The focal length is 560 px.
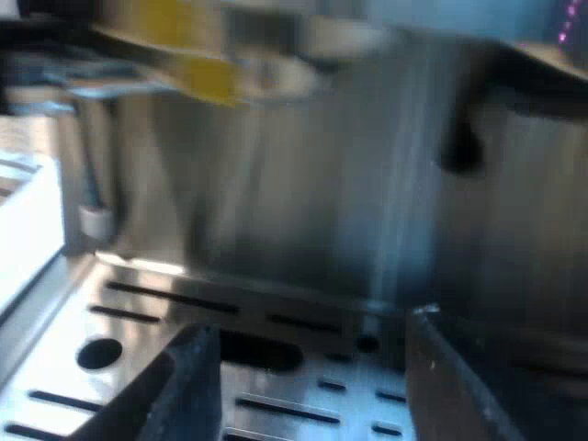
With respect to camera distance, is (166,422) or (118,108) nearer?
(166,422)

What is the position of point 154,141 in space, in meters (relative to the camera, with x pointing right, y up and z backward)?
(-0.064, 0.039, -0.244)

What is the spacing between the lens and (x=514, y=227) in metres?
0.235

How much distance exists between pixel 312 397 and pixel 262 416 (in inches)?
0.87

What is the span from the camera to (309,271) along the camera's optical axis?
0.271 meters

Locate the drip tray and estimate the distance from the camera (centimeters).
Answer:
[119,294], 26.5 centimeters

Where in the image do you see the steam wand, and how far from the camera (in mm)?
[92, 184], 254 mm

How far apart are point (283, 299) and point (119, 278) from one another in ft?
0.263

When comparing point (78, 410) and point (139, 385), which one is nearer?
point (139, 385)

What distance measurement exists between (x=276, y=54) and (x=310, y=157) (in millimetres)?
114

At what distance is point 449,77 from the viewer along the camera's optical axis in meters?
0.206

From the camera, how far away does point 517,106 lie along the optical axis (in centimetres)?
19.4

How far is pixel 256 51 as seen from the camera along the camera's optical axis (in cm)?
11.9

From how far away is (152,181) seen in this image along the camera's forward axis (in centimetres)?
25.7

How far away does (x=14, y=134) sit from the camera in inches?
12.78

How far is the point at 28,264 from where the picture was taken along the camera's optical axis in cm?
28.6

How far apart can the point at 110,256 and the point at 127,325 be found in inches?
1.90

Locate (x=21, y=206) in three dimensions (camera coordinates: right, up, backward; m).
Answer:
(-0.159, 0.014, -0.322)

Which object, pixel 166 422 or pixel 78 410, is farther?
pixel 78 410
